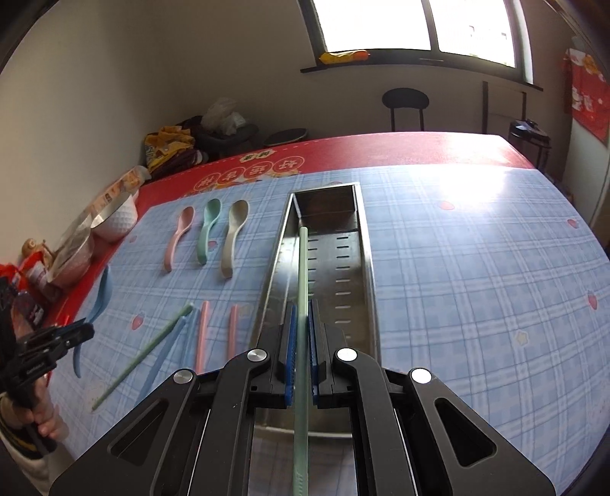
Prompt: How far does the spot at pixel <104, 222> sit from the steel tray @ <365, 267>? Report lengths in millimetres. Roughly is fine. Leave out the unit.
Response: 570

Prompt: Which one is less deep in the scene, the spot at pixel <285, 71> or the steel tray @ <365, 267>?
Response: steel tray @ <365, 267>

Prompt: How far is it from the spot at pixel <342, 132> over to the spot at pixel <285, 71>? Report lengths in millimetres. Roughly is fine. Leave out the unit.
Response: 470

